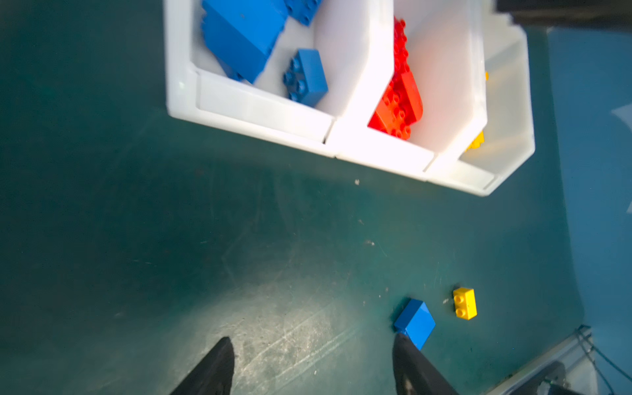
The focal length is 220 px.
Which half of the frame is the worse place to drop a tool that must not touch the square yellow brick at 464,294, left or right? right
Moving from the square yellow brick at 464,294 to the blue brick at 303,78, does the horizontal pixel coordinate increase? no
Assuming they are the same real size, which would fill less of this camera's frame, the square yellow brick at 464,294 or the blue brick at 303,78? the square yellow brick
